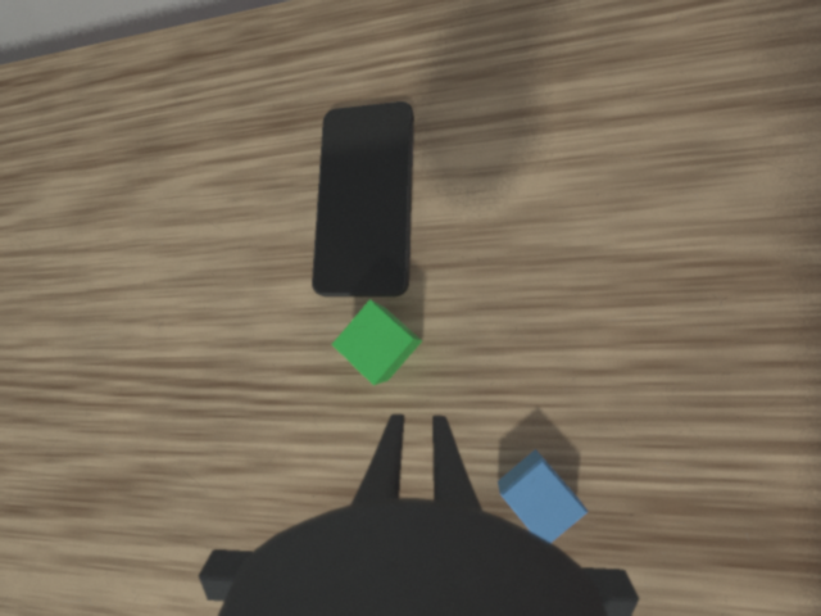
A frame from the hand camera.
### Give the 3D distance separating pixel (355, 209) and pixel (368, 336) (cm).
9.7 cm.

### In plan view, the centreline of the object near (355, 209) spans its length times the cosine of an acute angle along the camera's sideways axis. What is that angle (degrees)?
88 deg.

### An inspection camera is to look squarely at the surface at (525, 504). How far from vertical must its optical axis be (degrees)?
0 deg.

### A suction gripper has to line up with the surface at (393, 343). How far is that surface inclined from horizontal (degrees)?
0 deg.

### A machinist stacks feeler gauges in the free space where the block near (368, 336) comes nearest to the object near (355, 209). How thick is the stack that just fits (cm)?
0.7 cm.

